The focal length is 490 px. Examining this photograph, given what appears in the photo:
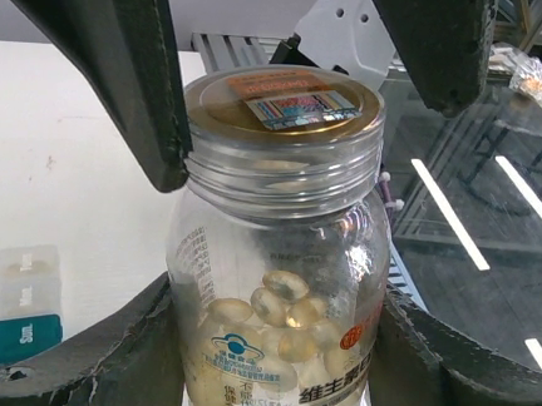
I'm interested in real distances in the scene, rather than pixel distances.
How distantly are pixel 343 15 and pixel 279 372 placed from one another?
0.286 metres

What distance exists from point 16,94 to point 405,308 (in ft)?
1.612

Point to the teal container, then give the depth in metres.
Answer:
(25, 335), 0.297 metres

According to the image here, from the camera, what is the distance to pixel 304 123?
0.083 meters

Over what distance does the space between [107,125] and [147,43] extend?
1.435ft

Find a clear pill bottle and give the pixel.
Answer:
(279, 296)

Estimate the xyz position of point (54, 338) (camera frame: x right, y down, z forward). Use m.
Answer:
(-0.134, 0.084, 0.301)

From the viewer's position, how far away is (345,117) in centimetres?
8.6

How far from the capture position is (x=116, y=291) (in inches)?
14.16

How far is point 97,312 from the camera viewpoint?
1.130 ft

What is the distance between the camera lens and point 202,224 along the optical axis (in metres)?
0.096

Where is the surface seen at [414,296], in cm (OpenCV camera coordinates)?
(12.5, 8.1, 42.2)

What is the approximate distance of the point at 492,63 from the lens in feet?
2.606

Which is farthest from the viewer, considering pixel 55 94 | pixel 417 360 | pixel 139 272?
pixel 55 94

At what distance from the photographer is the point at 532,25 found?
6.788ft

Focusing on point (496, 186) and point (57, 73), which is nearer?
point (57, 73)

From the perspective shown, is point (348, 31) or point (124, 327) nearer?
point (124, 327)

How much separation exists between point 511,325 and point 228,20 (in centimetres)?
49.9

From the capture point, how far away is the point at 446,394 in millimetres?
70
